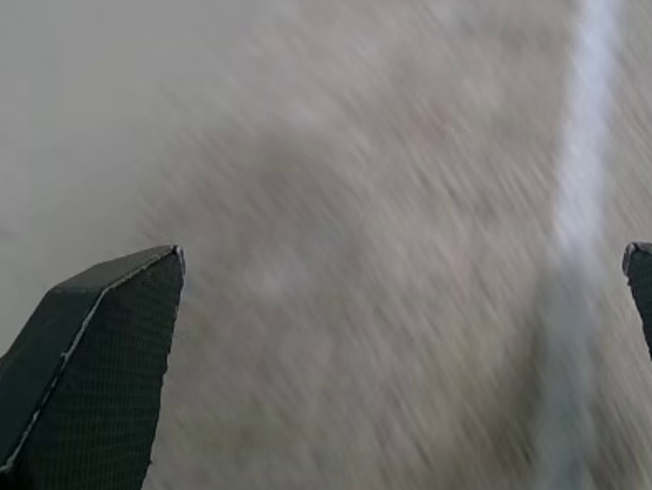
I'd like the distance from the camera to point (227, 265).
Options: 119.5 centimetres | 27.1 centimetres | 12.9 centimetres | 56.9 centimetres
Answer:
12.9 centimetres
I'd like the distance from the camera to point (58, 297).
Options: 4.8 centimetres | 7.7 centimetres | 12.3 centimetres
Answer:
7.7 centimetres
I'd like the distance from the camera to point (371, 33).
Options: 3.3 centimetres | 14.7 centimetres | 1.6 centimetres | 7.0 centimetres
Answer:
14.7 centimetres
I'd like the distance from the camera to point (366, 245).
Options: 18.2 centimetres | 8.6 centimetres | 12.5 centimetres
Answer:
12.5 centimetres
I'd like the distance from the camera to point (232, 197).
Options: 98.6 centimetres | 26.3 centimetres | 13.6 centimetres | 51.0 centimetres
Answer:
13.6 centimetres
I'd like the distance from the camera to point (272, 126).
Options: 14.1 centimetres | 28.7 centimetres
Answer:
14.1 centimetres
